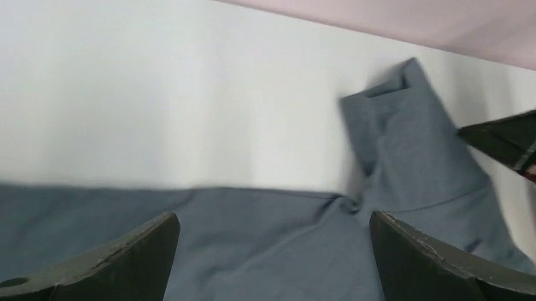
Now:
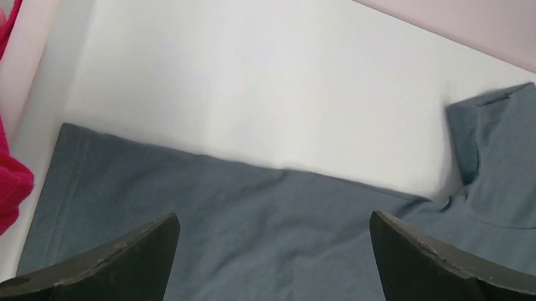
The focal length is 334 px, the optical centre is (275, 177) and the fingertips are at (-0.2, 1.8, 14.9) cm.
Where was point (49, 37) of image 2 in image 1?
out of view
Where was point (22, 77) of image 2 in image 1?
out of view
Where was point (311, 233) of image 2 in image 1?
[228, 247]
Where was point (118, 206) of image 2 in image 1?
[15, 255]
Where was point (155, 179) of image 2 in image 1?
[52, 220]
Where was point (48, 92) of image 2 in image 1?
out of view
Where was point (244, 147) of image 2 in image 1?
[143, 172]
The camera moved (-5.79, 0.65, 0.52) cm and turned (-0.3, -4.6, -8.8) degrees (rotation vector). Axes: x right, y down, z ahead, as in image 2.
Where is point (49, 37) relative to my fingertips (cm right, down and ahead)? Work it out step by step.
Same point in image 1: out of view, so can't triangulate
Estimated depth: about 24.4 cm
Right of the camera = (x - centre x) * depth / focal length = (49 - 275) * 24.4 / 334 = -16.5 cm
Down from the camera = (y - centre y) * depth / focal length = (37 - 177) * 24.4 / 334 = -10.2 cm
Offset = (right, down, depth) - fingertips = (-16.5, -10.2, 24.4) - (-0.2, 1.8, 14.9) = (-16.3, -12.0, 9.5) cm
Between the fingers? no
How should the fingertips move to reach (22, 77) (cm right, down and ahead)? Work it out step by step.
Same point in image 1: out of view, so can't triangulate
Estimated depth: about 23.3 cm
Right of the camera: about -17.8 cm
Down from the camera: about -7.0 cm
Offset = (right, down, depth) - fingertips = (-17.8, -7.0, 23.3) - (-0.2, 1.8, 14.9) = (-17.6, -8.8, 8.4) cm
Between the fingers? no
